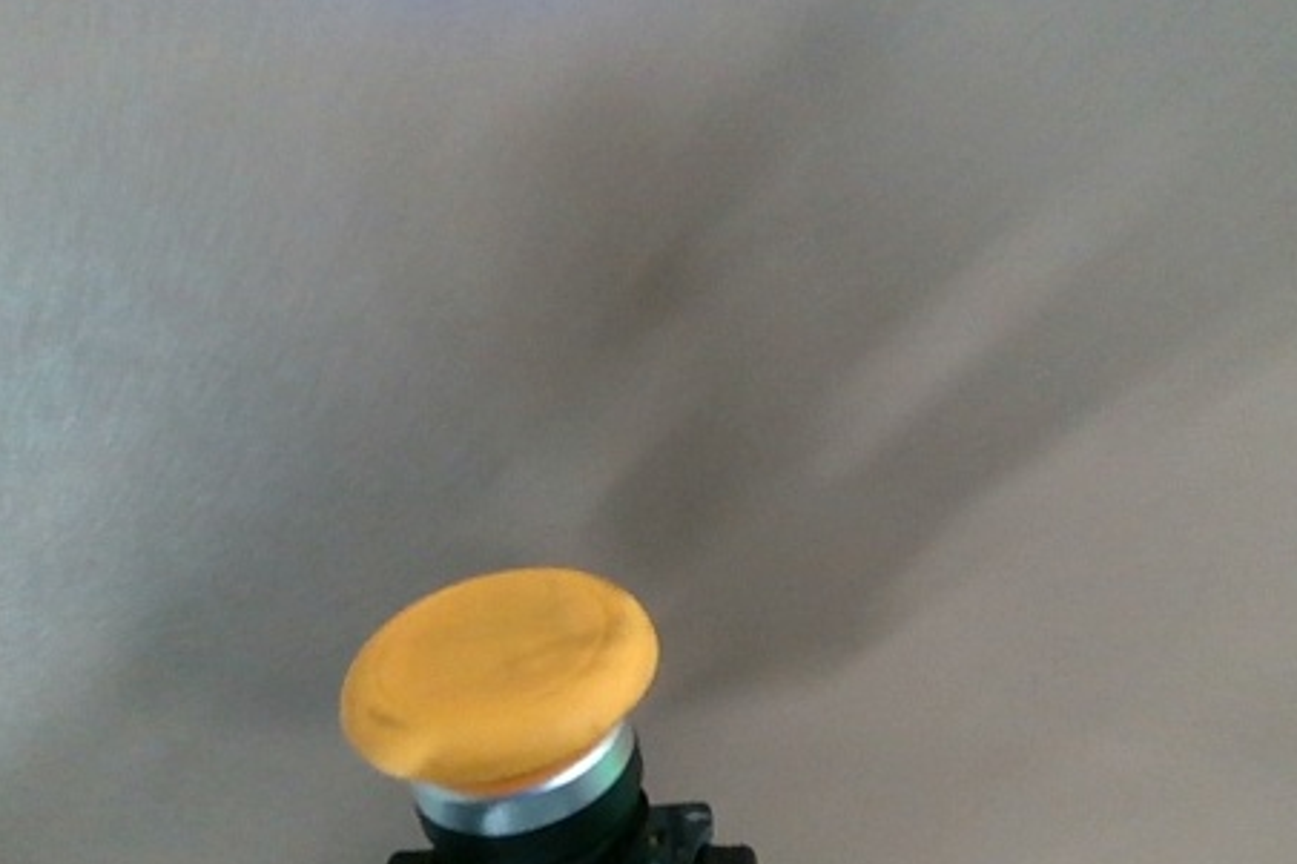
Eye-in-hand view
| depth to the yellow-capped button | 5.2 inches |
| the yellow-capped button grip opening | 1.5 inches |
